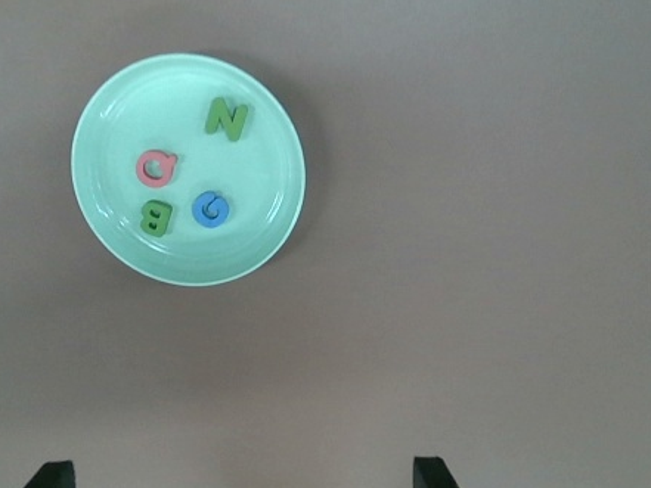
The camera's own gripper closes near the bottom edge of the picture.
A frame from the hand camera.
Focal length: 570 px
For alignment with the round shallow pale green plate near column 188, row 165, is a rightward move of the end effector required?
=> no
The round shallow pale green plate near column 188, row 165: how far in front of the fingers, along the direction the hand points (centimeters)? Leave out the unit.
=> 35.0
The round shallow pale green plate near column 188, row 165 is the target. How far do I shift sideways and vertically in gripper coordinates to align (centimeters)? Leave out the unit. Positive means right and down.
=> (-6.8, -10.3)
